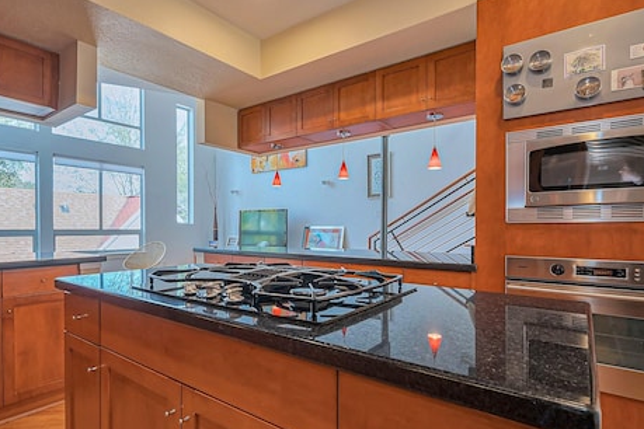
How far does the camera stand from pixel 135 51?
266 cm

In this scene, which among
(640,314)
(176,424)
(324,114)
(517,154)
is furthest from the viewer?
(324,114)

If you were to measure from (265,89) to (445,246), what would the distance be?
3914 mm

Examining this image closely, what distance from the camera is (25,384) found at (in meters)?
2.23

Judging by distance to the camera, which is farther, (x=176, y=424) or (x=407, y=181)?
(x=407, y=181)

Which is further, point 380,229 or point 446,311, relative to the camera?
point 380,229

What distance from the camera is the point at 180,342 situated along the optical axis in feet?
3.27

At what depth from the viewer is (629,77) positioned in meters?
1.79

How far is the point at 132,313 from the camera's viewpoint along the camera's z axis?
1147mm

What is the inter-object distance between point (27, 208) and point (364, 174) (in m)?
4.96

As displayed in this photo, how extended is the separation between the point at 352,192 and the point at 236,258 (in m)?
3.51

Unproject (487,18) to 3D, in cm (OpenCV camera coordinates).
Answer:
(86, -102, 214)

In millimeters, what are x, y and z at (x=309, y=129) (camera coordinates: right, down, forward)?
(-122, -749, 3488)

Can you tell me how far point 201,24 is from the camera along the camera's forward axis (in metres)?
2.70

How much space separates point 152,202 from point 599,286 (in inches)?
235

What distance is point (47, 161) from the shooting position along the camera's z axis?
4.91m

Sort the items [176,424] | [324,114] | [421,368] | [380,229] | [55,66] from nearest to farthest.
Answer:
[421,368], [176,424], [55,66], [324,114], [380,229]

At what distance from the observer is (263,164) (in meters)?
7.80

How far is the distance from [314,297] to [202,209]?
660 centimetres

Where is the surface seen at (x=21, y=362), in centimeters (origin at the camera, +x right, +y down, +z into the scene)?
(-182, 89, 222)

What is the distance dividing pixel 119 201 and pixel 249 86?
3.69m

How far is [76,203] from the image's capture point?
5.32 metres

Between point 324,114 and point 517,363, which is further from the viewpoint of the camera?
point 324,114
